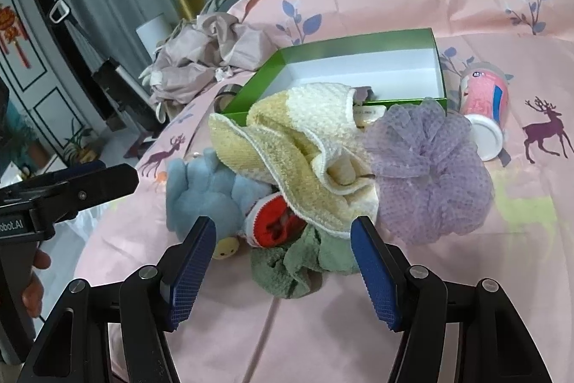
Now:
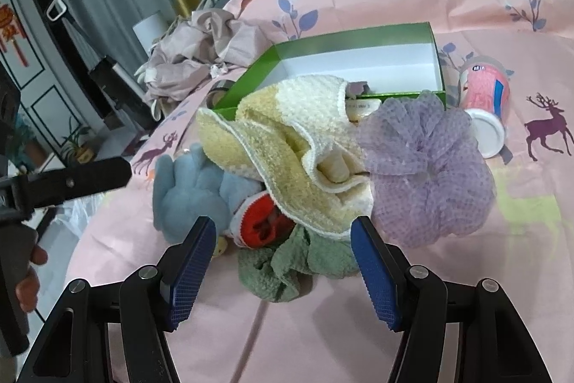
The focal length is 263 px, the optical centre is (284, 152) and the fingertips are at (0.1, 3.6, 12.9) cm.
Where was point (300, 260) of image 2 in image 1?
[312, 258]
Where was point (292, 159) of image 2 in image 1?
[303, 163]
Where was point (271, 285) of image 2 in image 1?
[283, 282]
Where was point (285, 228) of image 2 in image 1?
[296, 228]
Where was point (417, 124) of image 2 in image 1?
[419, 130]
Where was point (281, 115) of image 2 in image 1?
[292, 121]
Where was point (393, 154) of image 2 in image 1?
[397, 158]
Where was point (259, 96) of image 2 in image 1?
[270, 102]
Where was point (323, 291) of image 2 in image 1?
[332, 288]
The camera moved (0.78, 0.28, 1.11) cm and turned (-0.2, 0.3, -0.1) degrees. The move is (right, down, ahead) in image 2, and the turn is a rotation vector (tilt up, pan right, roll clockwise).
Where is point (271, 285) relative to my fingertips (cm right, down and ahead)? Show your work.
Match in image 1: (283, 282)
Lens distortion: too large to triangulate
Depth ≈ 16.8 cm
Right of the camera ≈ -0.9 cm
Down from the camera ≈ 9.3 cm
From the fingertips = (right, down, depth) - fingertips = (-0.9, 9.3, 16.8) - (0.1, 3.6, 12.9) = (-1.0, 5.7, 3.9) cm
Is that point where the fingertips would close? no
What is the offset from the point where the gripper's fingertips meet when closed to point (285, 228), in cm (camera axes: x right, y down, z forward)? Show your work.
Match in image 1: (296, 228)
Lens distortion: small
Without the rotation = (296, 228) rotated by (0.2, -0.3, 0.1) degrees = (294, 227)
Shift in x = 294 - 285 = 9 px, too small to triangulate
Depth ≈ 19.5 cm
Right of the camera ≈ 0.1 cm
Down from the camera ≈ 5.8 cm
From the fingertips = (right, down, depth) - fingertips = (0.1, 5.8, 19.5) - (0.1, 3.6, 12.9) = (0.0, 2.2, 6.6) cm
Is that point where the fingertips would close? no
